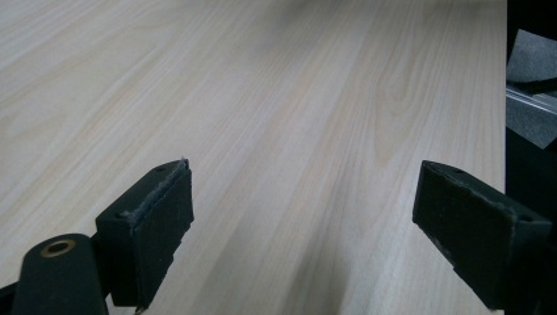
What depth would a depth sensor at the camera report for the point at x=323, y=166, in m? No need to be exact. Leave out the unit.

0.15

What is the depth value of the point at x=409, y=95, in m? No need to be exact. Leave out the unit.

0.19

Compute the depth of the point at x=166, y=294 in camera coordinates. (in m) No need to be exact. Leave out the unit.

0.11

